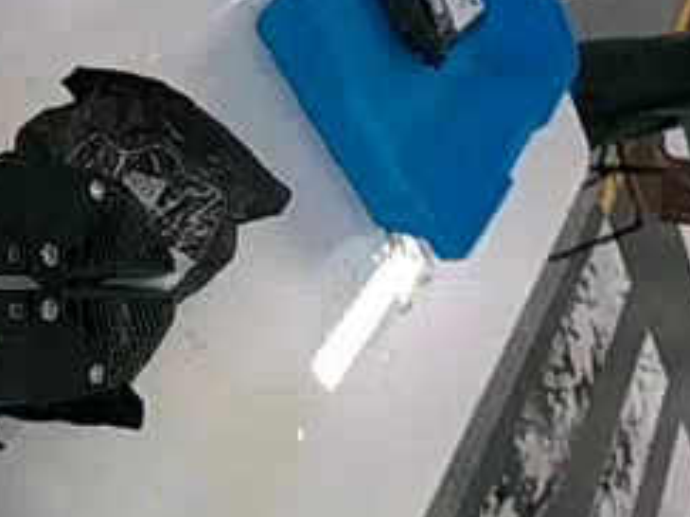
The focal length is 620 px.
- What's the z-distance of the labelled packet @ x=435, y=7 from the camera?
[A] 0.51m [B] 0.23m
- [A] 0.51m
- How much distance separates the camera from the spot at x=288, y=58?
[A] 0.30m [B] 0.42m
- [B] 0.42m
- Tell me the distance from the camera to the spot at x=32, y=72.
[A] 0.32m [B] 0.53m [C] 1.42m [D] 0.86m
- [A] 0.32m
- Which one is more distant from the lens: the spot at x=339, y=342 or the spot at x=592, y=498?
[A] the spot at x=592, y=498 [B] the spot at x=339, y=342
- [A] the spot at x=592, y=498
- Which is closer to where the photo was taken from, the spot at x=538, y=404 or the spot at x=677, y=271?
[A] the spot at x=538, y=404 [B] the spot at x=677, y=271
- [A] the spot at x=538, y=404
